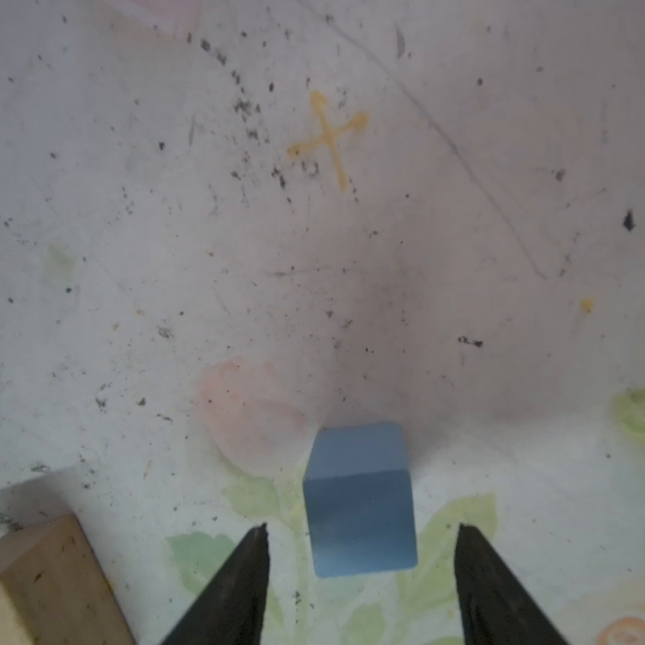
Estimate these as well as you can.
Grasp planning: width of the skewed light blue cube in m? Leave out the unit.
0.029

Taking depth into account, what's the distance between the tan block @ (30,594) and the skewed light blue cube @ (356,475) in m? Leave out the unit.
0.112

